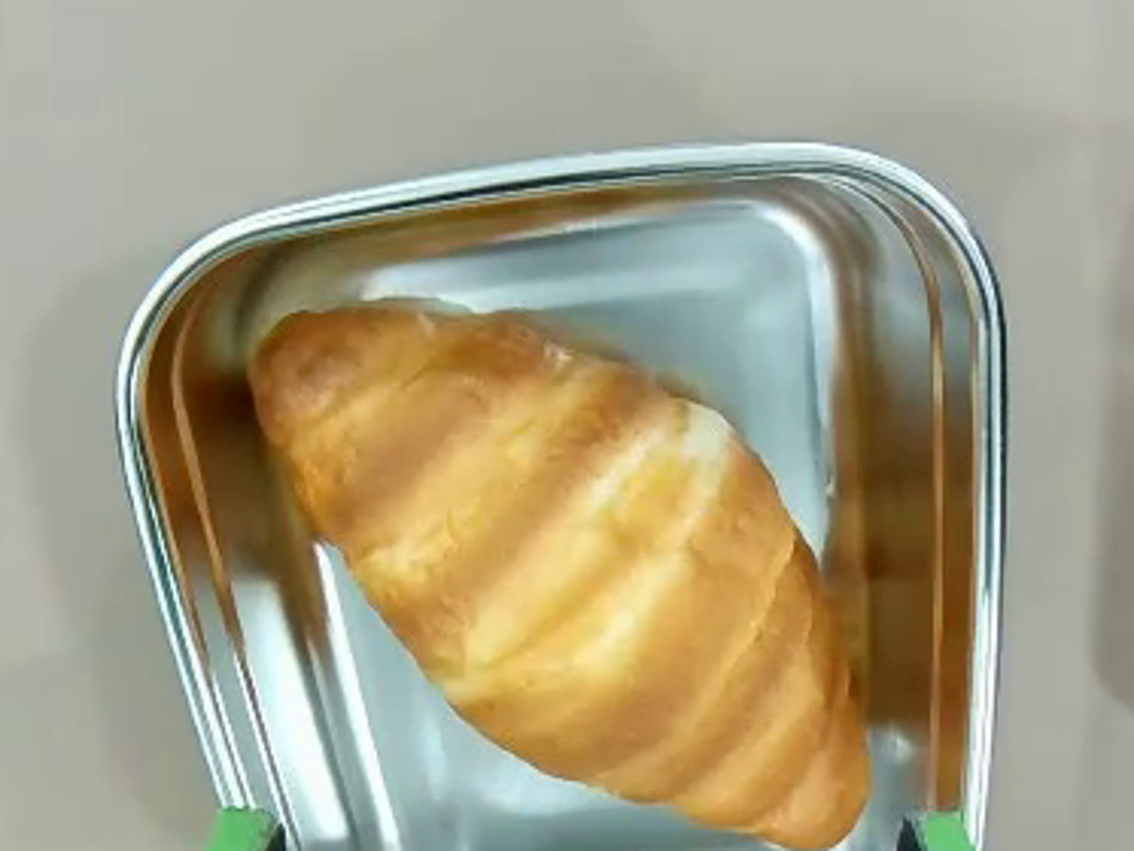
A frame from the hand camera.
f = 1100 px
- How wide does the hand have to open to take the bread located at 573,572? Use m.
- 0.066 m.
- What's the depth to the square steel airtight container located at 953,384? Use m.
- 0.162 m.
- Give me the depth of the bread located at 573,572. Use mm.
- 169 mm.
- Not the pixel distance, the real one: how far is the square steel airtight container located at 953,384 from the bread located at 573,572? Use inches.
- 2.6 in.
